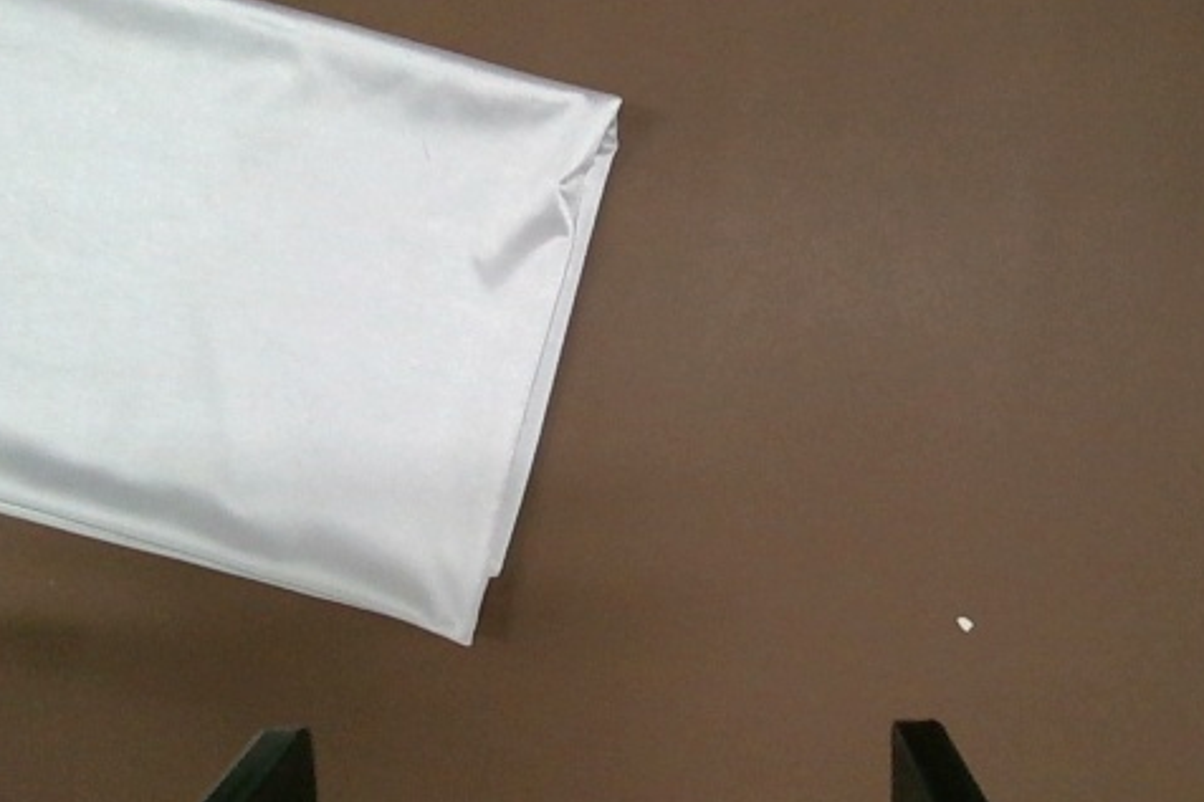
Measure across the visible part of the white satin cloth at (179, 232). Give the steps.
True span ≈ 34.5 cm
Edges: (98, 537), (242, 1)
Span in pixels = √((242 - 98)² + (537 - 1)²) = 555 px
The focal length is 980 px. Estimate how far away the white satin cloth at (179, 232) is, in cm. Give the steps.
Distance from the camera = focal length × true span / span in pixels = 980 × 34.5 / 555 = 60.9 cm
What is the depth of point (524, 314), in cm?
60.4
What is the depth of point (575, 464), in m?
0.610
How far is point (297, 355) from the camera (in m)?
0.607
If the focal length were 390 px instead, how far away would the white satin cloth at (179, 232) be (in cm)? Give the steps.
Distance from the camera = focal length × true span / span in pixels = 390 × 34.5 / 555 = 24.2 cm
